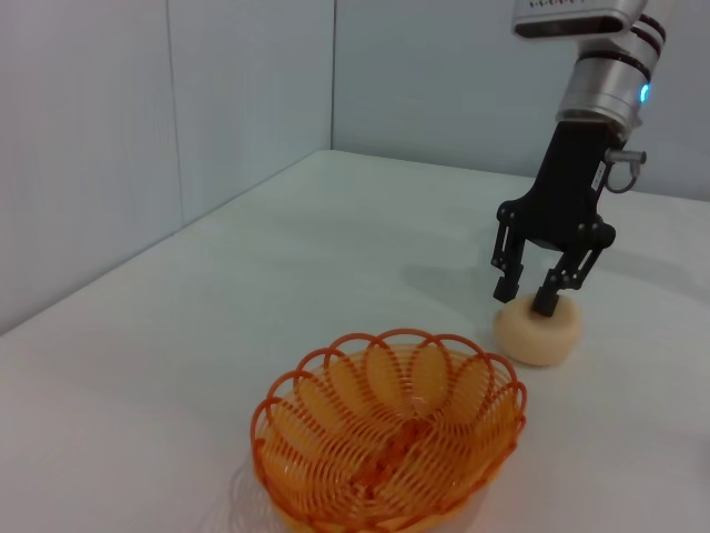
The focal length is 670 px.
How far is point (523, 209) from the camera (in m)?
0.484
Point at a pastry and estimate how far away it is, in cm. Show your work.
Pixel: (538, 332)
Edge pixels: (493, 330), (581, 330)
Size in the image = 581 - 493 = 88 px
Actual size ≈ 6.3 cm
Depth = focal length · actual size / size in the image = 670 · 6.3 / 88 = 48.0 cm
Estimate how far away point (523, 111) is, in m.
0.891
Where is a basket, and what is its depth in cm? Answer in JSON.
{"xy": [391, 438], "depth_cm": 40.5}
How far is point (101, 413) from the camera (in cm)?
43.2
